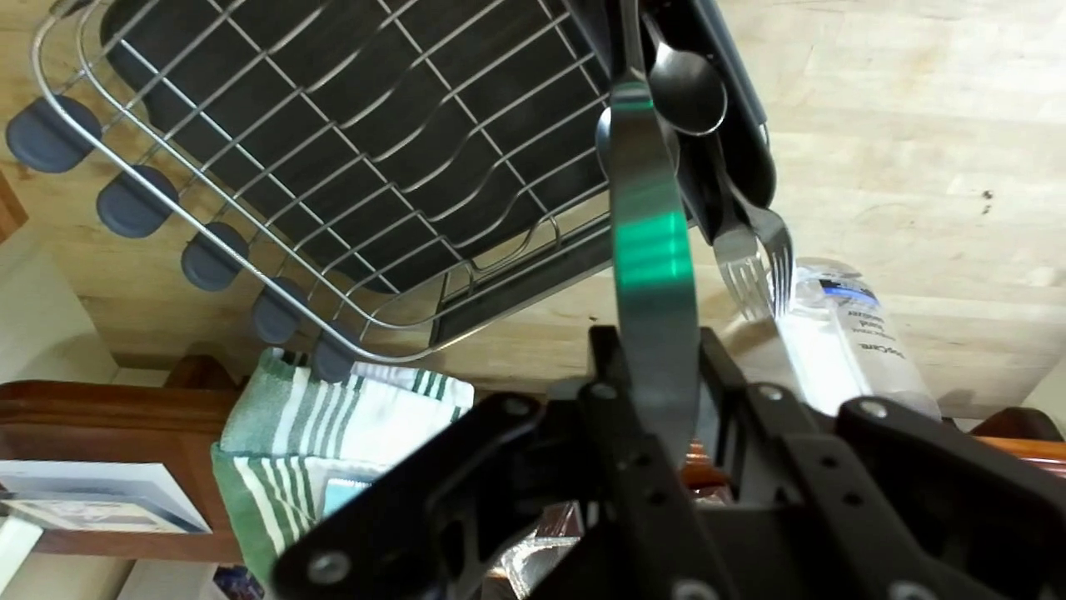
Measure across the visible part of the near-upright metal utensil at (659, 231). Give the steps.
Real size ≈ 1.9 cm
Opposite edges: (612, 236), (687, 229)
Size in the image = √((687 − 612)² + (236 − 229)²) = 75 px
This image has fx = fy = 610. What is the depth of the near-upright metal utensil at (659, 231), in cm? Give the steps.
Depth = focal length × real size ÷ size in the image = 610 × 1.9 ÷ 75 = 15.5 cm
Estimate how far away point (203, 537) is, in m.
0.651
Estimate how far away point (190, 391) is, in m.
0.550
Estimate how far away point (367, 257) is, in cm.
53.1
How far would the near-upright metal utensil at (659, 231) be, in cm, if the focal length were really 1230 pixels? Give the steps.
Depth = focal length × real size ÷ size in the image = 1230 × 1.9 ÷ 75 = 31.2 cm
